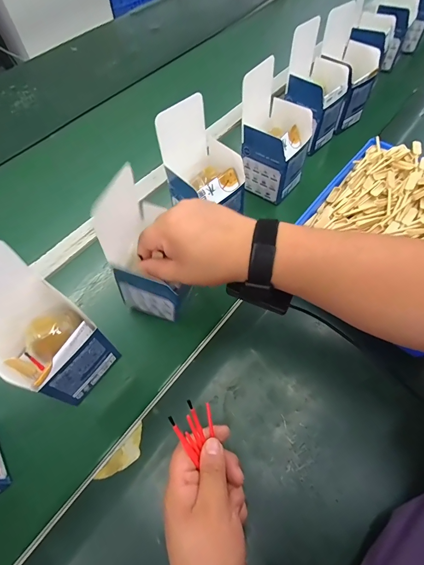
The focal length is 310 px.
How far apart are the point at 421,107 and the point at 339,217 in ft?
1.386

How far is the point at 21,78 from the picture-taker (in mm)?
759

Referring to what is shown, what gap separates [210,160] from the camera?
0.442 meters

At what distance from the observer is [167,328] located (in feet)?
1.680

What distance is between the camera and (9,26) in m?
1.553

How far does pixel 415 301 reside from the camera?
0.855 feet

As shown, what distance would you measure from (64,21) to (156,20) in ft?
4.101

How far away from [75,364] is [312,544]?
0.302 metres

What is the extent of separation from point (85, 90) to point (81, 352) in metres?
0.670

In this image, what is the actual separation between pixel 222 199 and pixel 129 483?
0.393 metres

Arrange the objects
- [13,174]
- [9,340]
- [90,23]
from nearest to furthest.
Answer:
1. [9,340]
2. [13,174]
3. [90,23]

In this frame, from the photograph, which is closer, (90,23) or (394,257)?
(394,257)

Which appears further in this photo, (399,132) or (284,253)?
(399,132)

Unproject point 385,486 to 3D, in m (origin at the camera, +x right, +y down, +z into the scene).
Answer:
(0.185, 0.218, 0.330)

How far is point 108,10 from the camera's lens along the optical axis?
1.836m

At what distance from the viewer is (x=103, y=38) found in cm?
87.2

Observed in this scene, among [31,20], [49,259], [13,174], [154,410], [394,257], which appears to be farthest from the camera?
[31,20]

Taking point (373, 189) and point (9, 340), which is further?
point (373, 189)

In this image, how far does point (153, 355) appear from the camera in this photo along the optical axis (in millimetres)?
512

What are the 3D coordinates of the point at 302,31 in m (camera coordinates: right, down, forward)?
(0.145, -0.403, 0.487)

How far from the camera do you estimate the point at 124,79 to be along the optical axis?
0.737 metres

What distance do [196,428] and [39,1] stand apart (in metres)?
2.258

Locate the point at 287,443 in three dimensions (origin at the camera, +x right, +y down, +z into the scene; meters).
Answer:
(0.086, 0.182, 0.348)
